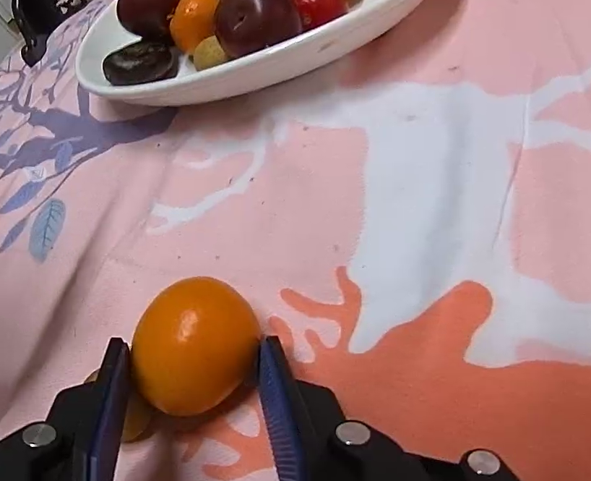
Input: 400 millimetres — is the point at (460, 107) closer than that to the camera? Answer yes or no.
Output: yes
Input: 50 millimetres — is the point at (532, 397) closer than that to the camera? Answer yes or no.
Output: no
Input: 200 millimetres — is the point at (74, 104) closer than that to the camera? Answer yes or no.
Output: no
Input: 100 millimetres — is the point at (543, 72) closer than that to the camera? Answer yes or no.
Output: no
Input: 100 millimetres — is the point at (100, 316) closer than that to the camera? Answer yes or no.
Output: no
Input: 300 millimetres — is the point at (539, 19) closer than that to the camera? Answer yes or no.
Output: yes
